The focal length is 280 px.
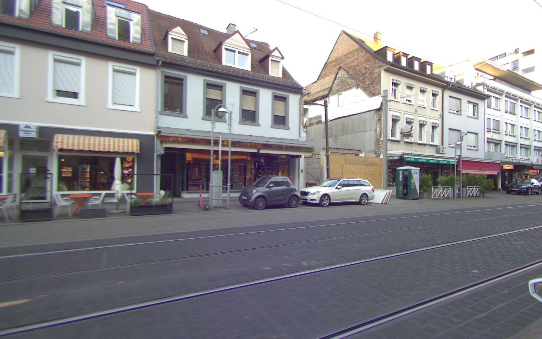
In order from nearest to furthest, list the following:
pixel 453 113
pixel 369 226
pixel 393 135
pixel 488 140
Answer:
1. pixel 369 226
2. pixel 393 135
3. pixel 453 113
4. pixel 488 140

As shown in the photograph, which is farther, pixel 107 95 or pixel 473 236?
pixel 107 95

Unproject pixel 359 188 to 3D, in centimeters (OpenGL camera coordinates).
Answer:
(500, -96, -1604)

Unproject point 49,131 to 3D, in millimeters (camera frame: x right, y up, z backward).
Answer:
(-10044, 1730, -12470)

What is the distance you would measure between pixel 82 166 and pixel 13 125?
18.4 feet

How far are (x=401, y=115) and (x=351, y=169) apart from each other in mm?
7860

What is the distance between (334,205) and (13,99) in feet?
49.7

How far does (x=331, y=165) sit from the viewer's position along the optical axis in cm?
2071

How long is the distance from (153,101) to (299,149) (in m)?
8.62

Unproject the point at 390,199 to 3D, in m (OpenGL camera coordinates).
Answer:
(7.80, -1.75, -18.40)

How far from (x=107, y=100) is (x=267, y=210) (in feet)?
30.9

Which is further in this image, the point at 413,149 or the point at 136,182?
the point at 413,149

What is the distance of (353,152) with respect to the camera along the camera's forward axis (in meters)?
22.7

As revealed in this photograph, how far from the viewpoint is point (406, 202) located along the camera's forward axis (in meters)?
16.2

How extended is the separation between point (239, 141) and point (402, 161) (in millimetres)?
16663

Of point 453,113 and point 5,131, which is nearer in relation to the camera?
point 5,131

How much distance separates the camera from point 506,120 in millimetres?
36306

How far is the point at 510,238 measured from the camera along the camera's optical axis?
633 cm

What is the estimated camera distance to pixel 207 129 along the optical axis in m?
14.3

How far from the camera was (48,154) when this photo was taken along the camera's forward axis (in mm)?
13079

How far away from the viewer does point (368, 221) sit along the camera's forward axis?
853 centimetres

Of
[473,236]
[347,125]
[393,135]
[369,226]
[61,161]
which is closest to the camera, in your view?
[473,236]

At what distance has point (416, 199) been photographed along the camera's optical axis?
60.8 feet
